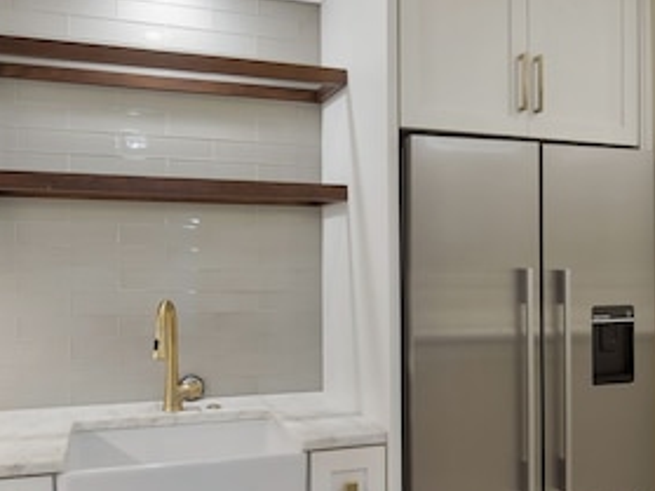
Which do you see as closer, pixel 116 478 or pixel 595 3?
pixel 116 478

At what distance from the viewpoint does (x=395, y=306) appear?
2.08 m

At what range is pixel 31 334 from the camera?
97.1 inches

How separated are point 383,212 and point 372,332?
380 mm

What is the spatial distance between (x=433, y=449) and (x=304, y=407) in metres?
0.56

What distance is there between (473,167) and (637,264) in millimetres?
645

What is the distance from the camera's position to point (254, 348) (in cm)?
265

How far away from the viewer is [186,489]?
1966 millimetres

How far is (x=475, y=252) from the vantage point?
2.09 metres

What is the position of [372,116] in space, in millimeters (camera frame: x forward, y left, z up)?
(2212, -143, 396)

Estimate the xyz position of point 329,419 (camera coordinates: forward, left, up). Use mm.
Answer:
(2263, -14, -538)

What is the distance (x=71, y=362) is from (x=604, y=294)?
1749 millimetres

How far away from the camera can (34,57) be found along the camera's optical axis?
225 cm

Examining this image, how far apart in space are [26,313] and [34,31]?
93 centimetres

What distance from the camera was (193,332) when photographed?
8.52ft

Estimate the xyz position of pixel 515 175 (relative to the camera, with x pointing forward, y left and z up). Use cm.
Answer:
(212, -56, 21)

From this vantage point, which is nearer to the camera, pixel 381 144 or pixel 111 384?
pixel 381 144

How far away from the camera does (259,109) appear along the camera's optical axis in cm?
269

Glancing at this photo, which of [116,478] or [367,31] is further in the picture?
[367,31]

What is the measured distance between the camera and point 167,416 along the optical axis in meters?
2.33

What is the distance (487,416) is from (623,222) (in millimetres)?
749
